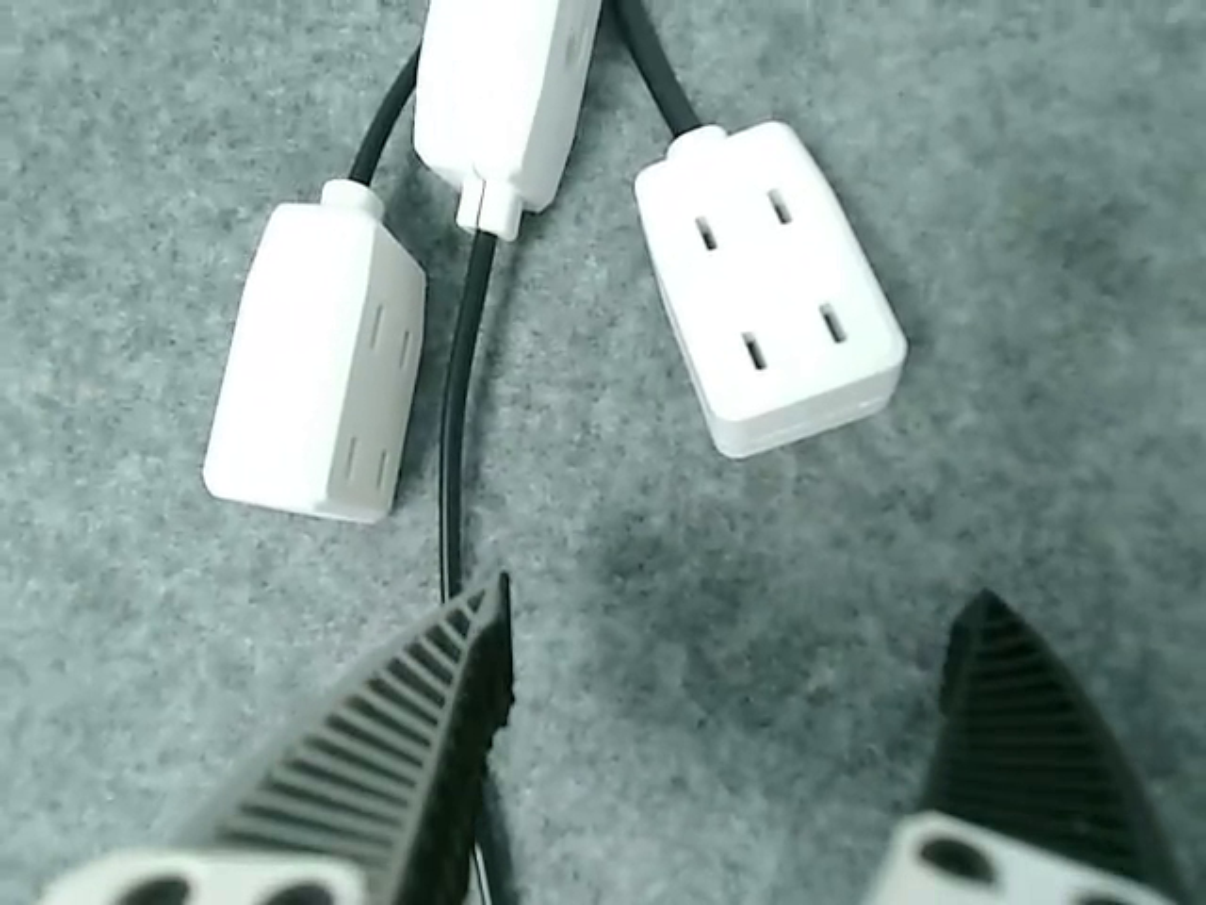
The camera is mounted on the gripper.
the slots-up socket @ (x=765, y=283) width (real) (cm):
3
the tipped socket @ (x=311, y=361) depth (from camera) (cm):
13
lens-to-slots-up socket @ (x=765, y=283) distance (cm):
13
